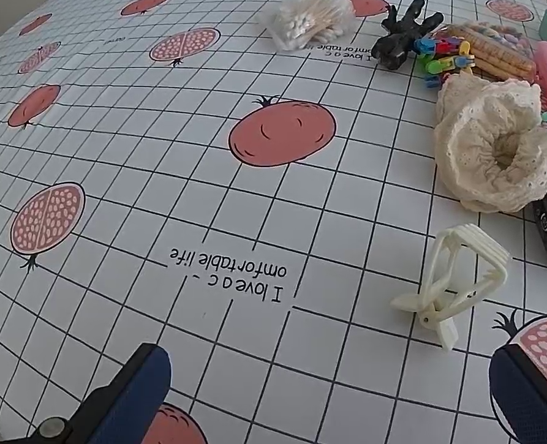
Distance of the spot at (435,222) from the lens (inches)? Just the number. 7.6
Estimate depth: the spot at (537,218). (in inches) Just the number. 6.9
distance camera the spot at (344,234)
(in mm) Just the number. 197
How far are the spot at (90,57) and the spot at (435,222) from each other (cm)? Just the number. 40.1
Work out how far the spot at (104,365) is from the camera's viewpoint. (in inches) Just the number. 6.8
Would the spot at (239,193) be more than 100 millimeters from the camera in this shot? yes
